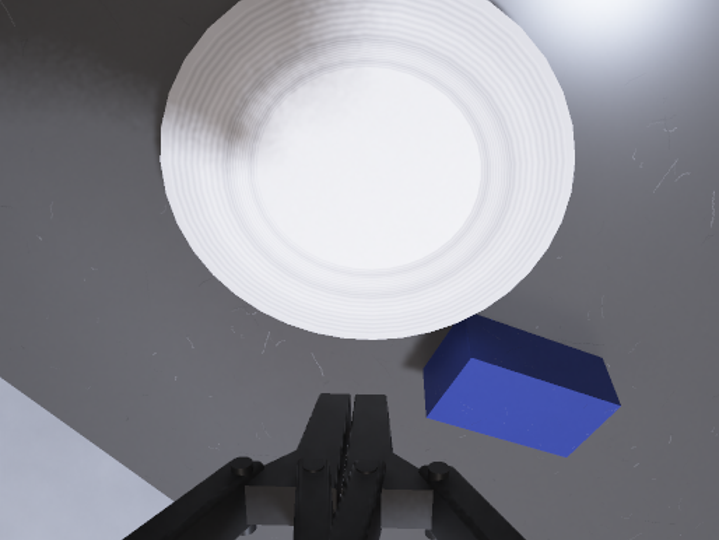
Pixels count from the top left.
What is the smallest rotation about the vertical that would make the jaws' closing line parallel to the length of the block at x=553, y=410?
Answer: 23 degrees.
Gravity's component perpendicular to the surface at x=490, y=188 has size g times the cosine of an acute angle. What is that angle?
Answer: 25 degrees.
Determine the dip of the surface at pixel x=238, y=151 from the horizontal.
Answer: 25 degrees.
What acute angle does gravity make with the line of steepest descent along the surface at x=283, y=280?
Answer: 77 degrees.
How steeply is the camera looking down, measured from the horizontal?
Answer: 53 degrees.
